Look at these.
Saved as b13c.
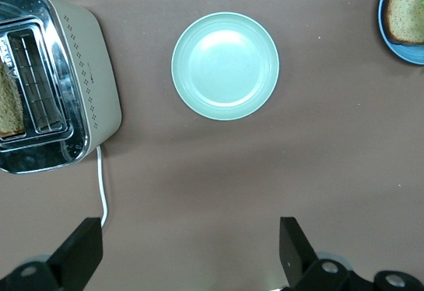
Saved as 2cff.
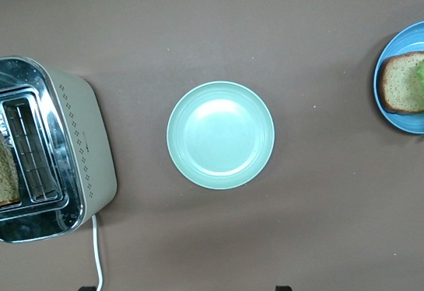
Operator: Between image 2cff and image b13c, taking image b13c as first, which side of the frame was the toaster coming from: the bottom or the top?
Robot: the top
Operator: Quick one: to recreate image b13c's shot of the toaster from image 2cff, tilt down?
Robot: yes
